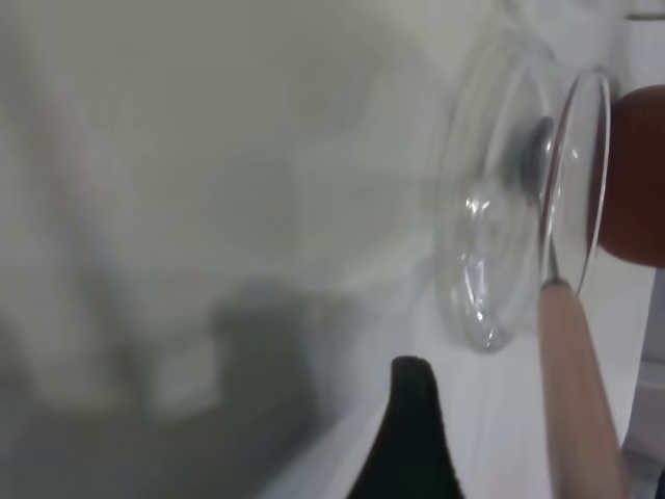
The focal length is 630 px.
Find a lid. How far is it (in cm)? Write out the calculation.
Position in the image: (521, 155)
Opposite edges: (502, 345), (537, 40)
Span in the image = sqrt((537 - 502)^2 + (345 - 40)^2) = 307 px
True span ≈ 10.3 cm
Distance from the camera = focal length * true span / span in the image = 630 * 10.3 / 307 = 21.1 cm
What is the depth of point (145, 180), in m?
0.081
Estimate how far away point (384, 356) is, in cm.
14.5
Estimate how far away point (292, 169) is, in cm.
10.5
